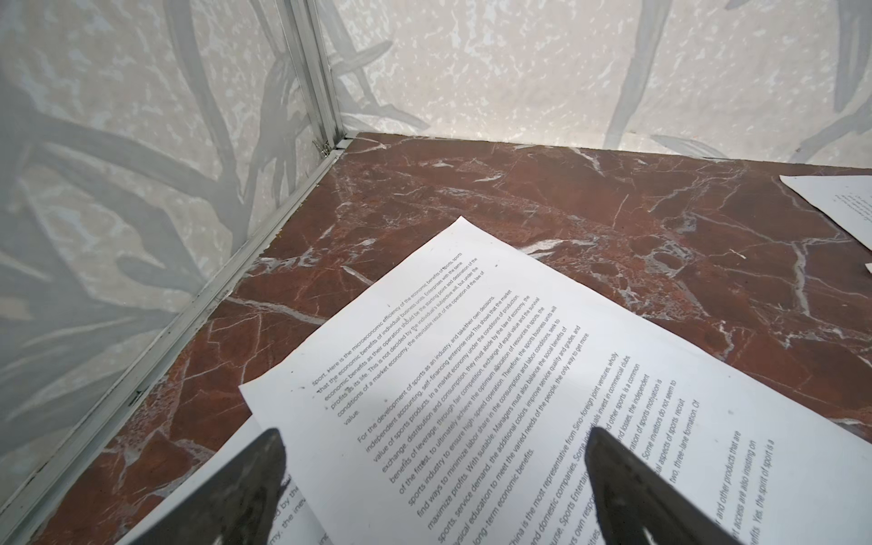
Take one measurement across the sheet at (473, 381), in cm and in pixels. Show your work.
Physical size ≈ 30.4 cm
Endpoints: (249, 382), (754, 380)
Size in the image = sqrt((754 - 249)^2 + (382 - 380)^2) = 505 px
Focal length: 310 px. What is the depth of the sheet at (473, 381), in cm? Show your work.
Distance from the camera = focal length * physical size / size in the image = 310 * 30.4 / 505 = 18.7 cm
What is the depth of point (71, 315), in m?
0.21
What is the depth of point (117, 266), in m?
0.24
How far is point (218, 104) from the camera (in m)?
0.30
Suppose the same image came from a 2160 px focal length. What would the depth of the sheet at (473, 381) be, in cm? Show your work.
Distance from the camera = focal length * physical size / size in the image = 2160 * 30.4 / 505 = 130.0 cm
